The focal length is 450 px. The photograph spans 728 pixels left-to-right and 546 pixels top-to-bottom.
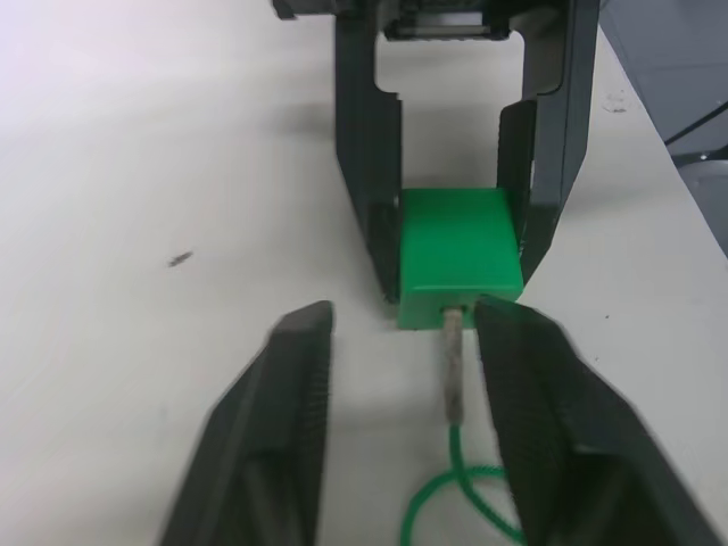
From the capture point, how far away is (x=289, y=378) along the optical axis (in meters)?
0.068

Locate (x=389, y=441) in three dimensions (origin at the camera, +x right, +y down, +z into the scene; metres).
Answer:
(0.006, 0.041, 0.108)

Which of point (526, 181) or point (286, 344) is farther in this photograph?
point (526, 181)

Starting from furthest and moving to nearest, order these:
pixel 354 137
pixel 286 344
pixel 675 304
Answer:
1. pixel 675 304
2. pixel 354 137
3. pixel 286 344

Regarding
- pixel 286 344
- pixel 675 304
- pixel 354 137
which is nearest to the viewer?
pixel 286 344

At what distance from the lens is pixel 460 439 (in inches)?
4.22

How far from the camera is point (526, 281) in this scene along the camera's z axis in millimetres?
109

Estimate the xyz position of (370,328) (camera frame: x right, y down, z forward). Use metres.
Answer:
(0.001, 0.015, 0.123)

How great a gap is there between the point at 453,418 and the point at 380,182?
0.193 feet

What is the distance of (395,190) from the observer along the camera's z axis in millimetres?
99

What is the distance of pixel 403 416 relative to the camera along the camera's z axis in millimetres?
111

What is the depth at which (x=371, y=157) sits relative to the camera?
0.321 ft

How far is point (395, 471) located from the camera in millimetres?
104

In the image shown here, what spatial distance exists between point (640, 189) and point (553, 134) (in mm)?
67

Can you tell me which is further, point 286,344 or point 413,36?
point 413,36

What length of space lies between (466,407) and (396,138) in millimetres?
67

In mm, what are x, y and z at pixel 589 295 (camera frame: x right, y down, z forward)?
(64, 6, 126)

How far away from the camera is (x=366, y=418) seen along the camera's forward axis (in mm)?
111

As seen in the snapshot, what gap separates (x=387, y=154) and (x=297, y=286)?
50 millimetres

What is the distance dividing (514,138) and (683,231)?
7.1 cm

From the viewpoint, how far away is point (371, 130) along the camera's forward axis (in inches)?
3.83
